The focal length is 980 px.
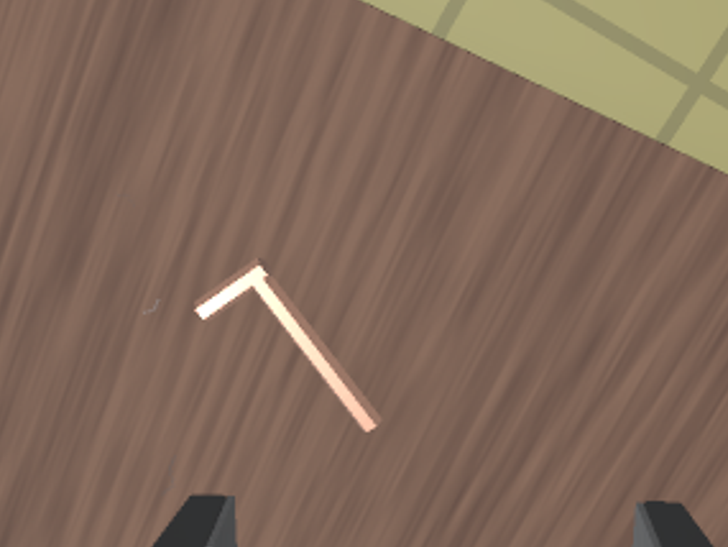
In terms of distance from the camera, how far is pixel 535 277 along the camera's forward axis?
0.187 m

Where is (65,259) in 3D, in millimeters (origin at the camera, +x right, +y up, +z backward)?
(-59, 3, -196)

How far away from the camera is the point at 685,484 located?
196mm

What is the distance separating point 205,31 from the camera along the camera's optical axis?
0.181m

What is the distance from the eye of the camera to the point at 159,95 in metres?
0.185

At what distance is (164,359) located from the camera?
0.656ft

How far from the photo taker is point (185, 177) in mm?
189

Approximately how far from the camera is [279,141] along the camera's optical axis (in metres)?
0.185

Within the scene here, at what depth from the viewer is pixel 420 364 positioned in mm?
195
